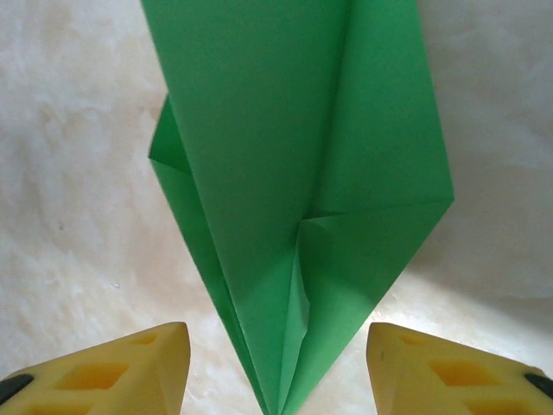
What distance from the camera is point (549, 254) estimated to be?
9.5 centimetres

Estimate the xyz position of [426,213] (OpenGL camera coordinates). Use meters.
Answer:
(0.041, -0.001, -0.093)

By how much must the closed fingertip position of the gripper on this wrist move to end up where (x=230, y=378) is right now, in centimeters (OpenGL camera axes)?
(-2.3, -4.5, -7.0)

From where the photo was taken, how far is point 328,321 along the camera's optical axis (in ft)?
0.364

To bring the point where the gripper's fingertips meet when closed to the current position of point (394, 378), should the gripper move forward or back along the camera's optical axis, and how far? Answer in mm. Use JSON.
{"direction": "back", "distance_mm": 18}

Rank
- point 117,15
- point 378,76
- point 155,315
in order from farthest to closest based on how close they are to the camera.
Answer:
point 155,315, point 117,15, point 378,76

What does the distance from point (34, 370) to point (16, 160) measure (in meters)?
0.217

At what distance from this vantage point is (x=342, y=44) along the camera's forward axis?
0.093m

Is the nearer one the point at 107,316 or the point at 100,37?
the point at 100,37

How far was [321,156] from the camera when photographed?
10.2 centimetres

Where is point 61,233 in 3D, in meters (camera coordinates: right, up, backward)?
(-0.137, -0.014, -0.215)

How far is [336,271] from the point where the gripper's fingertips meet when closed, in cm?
2.7

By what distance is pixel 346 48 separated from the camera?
0.093 m

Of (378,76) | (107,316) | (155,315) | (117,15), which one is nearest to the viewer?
(378,76)

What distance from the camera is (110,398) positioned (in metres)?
0.057

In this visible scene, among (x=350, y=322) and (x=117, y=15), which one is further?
(x=117, y=15)

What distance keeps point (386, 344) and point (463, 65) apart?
8.1 cm

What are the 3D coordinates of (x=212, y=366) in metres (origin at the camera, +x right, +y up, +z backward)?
(-0.032, -0.077, -0.168)

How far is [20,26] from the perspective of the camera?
0.201 meters

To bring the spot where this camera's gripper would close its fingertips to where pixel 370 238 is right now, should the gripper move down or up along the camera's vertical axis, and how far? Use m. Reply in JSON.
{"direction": "up", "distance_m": 0.027}

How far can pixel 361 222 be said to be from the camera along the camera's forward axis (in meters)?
0.100

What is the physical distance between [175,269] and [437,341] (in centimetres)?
12.7

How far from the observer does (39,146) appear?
0.212 m

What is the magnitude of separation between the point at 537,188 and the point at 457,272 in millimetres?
33

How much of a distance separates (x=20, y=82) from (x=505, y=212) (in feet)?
0.872

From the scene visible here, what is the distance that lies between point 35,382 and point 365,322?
0.100 metres
